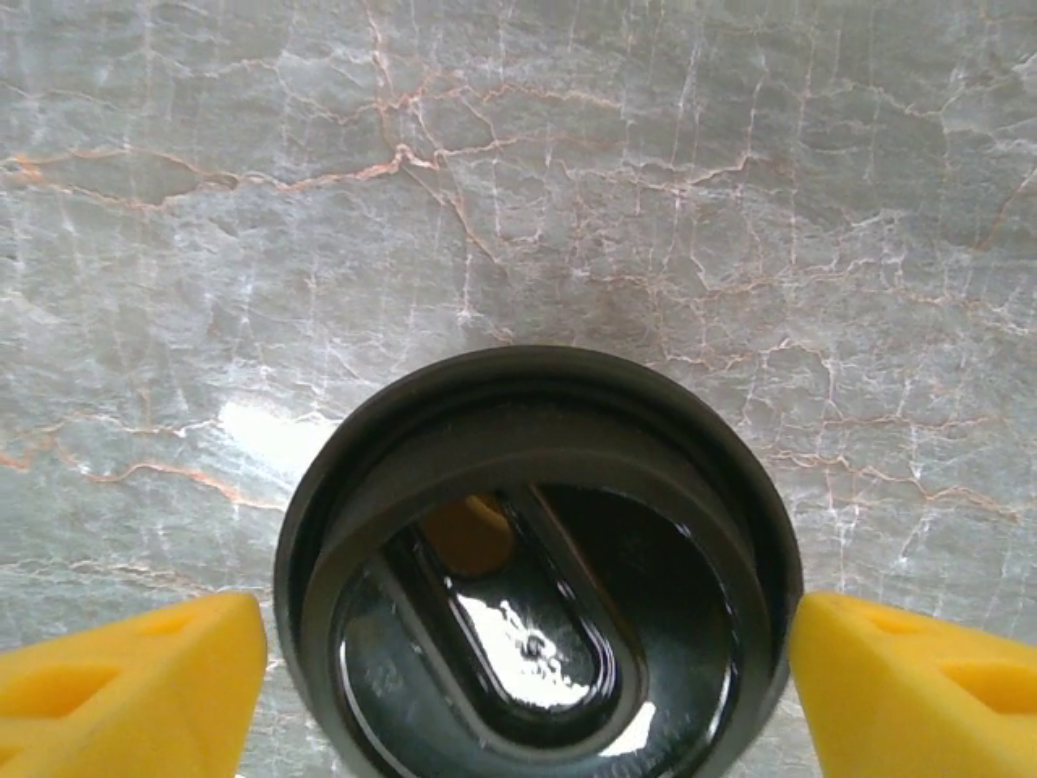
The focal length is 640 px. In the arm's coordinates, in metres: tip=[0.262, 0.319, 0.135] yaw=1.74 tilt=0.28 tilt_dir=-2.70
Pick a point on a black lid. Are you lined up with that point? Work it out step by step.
Black lid: pixel (538, 576)
Going straight down, the gripper lands at: (532, 589)
Gap right in the picture ≈ 0.001 m
Gap up in the picture ≈ 0.003 m
Picture right, in the arm's axes = (cos(yaw), sin(yaw)) = (cos(1.74), sin(1.74)) = (-0.168, 0.986)
Picture up, in the arm's axes = (-sin(yaw), cos(yaw)) = (-0.986, -0.168)
Move = gap right × picture right + gap up × picture up = 0.001 × (-0.168, 0.986) + 0.003 × (-0.986, -0.168) = (-0.003, 0.000) m
Target = tip + move = (0.262, 0.319) + (-0.003, 0.000) = (0.259, 0.319) m
Distance to move = √((-0.003)² + 0.000²) = 0.003 m
Lined up (within 0.02 m)? 0.003 < 0.02, so yes
